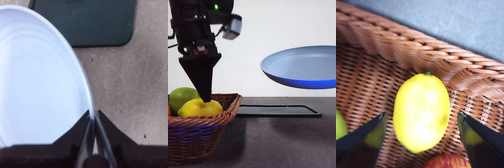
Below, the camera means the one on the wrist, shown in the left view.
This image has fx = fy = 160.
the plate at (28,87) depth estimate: 190 millimeters
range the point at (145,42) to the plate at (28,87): 207 millimeters
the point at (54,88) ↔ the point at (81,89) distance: 38 millimeters
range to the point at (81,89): 145 millimeters
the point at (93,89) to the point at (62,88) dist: 138 millimeters
